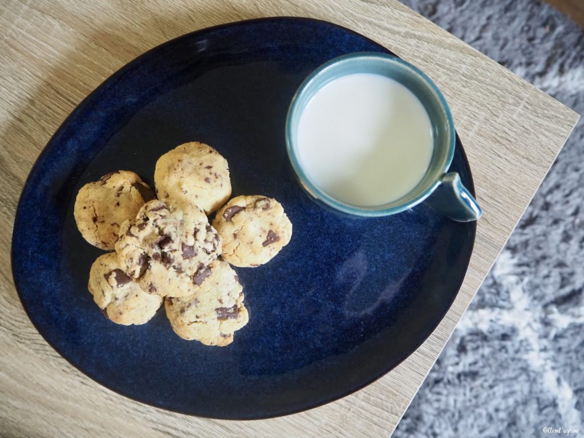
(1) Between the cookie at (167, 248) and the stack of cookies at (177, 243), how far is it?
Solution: 0.006 m
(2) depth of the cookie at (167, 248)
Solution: 0.402 m
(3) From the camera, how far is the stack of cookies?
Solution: 0.403 m
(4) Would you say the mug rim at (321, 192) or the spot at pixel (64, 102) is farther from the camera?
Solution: The spot at pixel (64, 102)
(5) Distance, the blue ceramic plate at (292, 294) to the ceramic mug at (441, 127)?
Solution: 0.134 m
